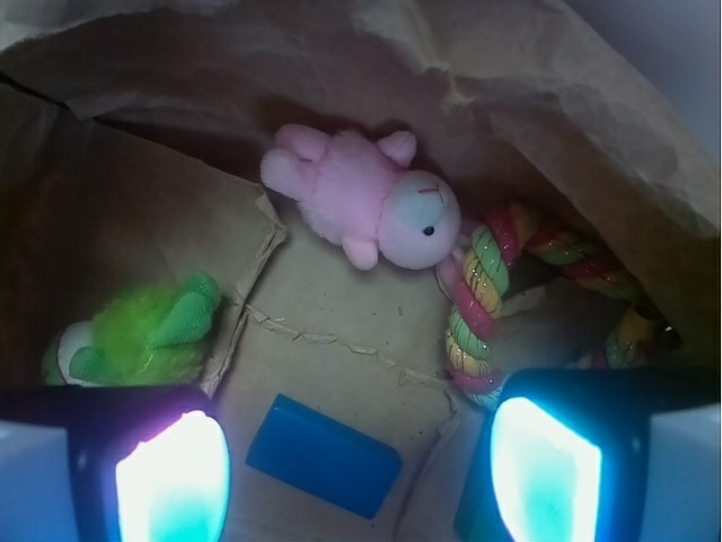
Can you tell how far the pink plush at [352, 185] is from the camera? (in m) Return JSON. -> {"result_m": 0.14}
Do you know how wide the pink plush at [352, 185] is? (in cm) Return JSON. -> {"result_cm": 7}
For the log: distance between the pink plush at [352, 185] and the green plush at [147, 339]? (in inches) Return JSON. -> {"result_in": 4}
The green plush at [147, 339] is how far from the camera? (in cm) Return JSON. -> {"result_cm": 13}
